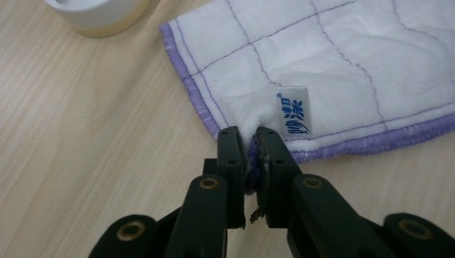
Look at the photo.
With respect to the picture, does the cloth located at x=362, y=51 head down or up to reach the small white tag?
down
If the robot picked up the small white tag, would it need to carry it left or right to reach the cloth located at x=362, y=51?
right
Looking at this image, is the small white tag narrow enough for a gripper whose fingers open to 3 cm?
yes
